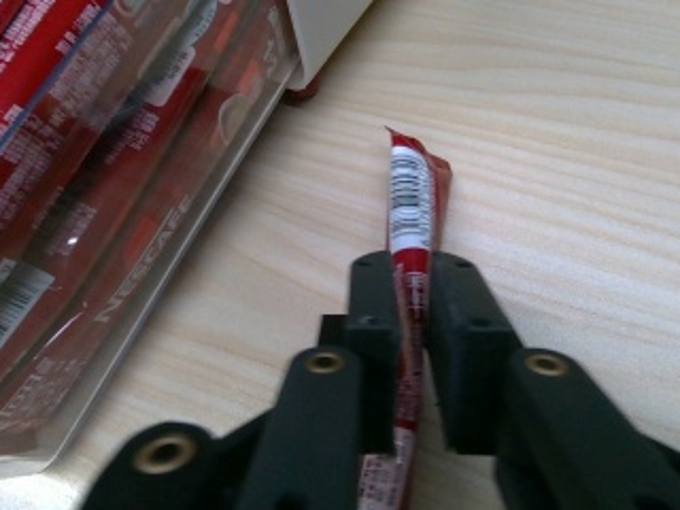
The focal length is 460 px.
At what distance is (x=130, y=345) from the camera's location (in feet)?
0.445

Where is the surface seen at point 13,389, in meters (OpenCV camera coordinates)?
(-0.070, 0.029, 0.102)

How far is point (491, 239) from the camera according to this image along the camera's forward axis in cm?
13.6

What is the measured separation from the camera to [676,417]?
10.7 cm

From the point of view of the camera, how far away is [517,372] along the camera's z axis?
2.54 inches

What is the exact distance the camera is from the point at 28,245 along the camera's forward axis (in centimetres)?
9.3

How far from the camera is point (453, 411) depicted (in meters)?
0.073

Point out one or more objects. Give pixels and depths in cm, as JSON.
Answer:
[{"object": "thin red sachet", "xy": [413, 213], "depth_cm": 10.9}]

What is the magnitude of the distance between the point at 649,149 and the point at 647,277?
47 mm

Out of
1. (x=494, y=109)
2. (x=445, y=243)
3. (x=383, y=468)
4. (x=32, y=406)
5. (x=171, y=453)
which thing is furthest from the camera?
(x=494, y=109)

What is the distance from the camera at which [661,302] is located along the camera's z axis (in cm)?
12.0

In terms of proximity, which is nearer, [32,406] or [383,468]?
[383,468]

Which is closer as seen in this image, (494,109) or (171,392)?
(171,392)

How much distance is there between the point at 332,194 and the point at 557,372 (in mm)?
100

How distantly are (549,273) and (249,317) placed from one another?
0.087 meters

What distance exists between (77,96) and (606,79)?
16.3cm

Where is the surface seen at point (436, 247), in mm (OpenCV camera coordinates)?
(24, -2, 114)

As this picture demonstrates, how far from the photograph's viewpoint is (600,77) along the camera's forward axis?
159mm
